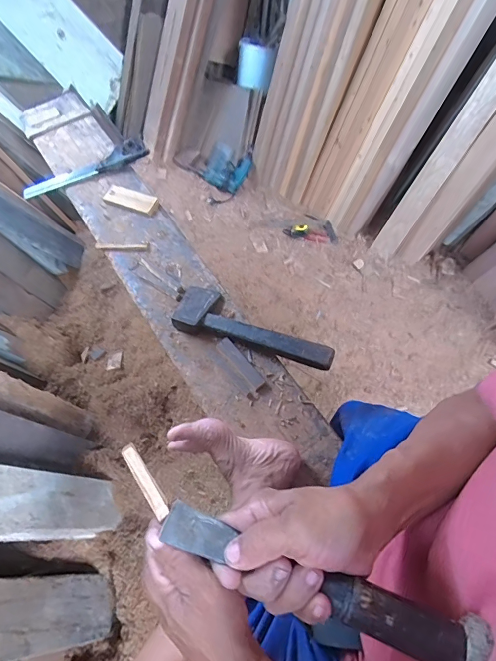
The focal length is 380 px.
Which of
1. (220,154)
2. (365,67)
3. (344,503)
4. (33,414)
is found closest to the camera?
(344,503)

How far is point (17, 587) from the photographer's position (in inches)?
27.31

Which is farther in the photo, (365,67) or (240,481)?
(365,67)

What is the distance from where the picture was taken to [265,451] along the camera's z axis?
0.62m

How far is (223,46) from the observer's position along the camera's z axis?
1.66 metres

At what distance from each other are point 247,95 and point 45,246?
1.06m

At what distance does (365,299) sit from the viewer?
1561 millimetres

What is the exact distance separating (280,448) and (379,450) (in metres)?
0.15

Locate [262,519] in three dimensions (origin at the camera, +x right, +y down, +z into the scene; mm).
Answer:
(11, 146, 294)

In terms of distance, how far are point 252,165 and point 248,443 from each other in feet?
4.71

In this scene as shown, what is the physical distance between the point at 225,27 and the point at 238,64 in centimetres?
16.8

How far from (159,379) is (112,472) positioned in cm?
31.3

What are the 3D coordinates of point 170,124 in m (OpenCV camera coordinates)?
(-0.342, -0.911, 1.680)

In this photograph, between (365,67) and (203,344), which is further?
(365,67)

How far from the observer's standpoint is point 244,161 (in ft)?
5.70

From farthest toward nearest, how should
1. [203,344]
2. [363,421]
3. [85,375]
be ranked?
[85,375] > [203,344] > [363,421]

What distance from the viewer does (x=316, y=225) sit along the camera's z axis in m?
1.74

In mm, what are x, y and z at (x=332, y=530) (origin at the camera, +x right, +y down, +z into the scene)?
(59, 141, 267)

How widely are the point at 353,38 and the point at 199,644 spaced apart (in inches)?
51.18

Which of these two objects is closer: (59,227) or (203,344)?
(203,344)

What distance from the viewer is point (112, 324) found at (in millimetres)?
1386

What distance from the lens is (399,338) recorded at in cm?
148.5

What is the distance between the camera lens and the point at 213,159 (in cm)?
178.8
